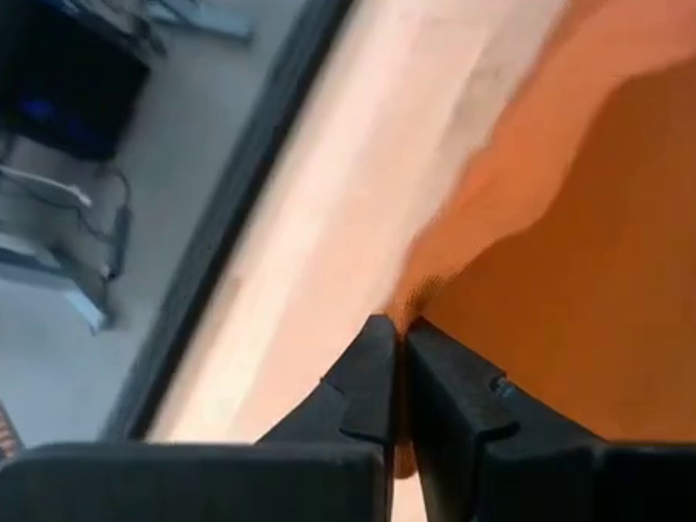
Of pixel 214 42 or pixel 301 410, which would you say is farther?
pixel 214 42

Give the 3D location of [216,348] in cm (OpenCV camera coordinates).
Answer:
(-8.9, 6.0, 33.9)

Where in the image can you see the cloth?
[655,210]

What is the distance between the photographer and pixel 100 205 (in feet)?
6.913

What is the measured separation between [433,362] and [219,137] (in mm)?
1812

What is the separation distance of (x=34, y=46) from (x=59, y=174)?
1.884 ft

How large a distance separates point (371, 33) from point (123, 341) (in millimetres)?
1747

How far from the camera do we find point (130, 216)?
77.33 inches

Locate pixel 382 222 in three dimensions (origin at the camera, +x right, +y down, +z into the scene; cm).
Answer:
(2.0, -2.2, 28.8)

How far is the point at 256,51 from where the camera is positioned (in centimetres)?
177.0

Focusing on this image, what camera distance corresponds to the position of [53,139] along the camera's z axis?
1986 millimetres

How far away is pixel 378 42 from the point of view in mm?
324

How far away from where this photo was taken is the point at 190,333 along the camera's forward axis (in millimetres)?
352

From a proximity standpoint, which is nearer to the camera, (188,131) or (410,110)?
(410,110)

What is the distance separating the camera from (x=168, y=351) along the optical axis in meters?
0.345

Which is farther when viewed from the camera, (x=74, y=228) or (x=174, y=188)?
(x=74, y=228)

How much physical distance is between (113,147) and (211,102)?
593mm

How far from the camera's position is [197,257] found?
0.345 m
